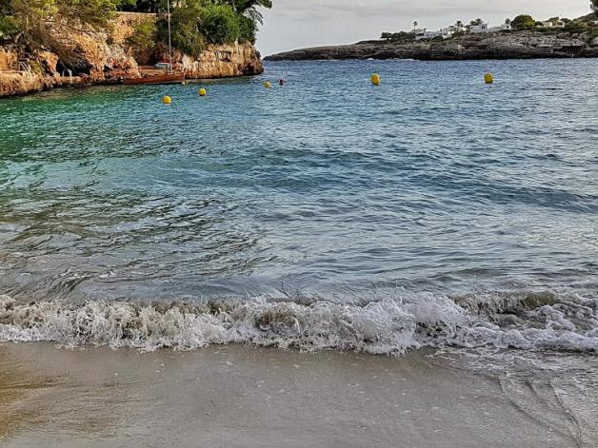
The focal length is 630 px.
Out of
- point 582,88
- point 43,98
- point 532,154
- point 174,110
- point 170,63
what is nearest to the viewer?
point 532,154

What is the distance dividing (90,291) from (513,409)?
135 inches

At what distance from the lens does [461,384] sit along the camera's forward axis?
387 centimetres

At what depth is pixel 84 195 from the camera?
31.0ft

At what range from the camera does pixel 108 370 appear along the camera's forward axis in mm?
3916

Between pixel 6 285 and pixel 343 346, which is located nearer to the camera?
pixel 343 346

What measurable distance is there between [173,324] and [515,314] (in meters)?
2.53

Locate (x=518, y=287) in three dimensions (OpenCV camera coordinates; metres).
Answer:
(1.80, 0.51, 5.54)

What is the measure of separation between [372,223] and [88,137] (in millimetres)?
11084

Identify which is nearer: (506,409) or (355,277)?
(506,409)

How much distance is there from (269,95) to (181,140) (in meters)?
21.4

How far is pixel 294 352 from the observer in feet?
14.0

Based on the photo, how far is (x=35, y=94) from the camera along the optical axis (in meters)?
33.2

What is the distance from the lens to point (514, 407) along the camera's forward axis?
141 inches

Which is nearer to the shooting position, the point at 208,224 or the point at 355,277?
the point at 355,277

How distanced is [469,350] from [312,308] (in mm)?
1125

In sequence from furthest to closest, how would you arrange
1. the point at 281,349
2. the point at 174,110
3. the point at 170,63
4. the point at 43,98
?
the point at 170,63 → the point at 43,98 → the point at 174,110 → the point at 281,349

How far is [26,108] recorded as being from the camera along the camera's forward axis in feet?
82.4

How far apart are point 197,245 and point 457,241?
2817 mm

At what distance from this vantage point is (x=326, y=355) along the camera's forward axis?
14.0 ft

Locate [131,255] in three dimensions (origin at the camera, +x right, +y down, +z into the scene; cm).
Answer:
(-173, 32, 643)

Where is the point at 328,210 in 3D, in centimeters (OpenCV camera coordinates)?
(37, -19, 868)

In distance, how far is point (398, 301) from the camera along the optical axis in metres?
5.01
